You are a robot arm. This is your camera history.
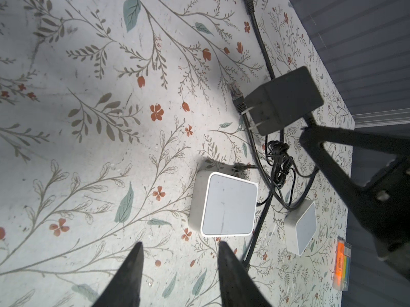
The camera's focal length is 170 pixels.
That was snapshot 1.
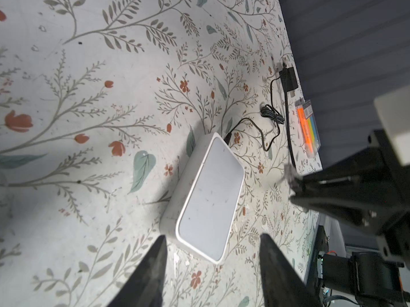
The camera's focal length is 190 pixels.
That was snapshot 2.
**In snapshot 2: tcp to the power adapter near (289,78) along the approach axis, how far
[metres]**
0.380m

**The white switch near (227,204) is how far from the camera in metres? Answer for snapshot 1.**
0.214m

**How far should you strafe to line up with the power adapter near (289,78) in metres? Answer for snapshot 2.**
right 0.179m

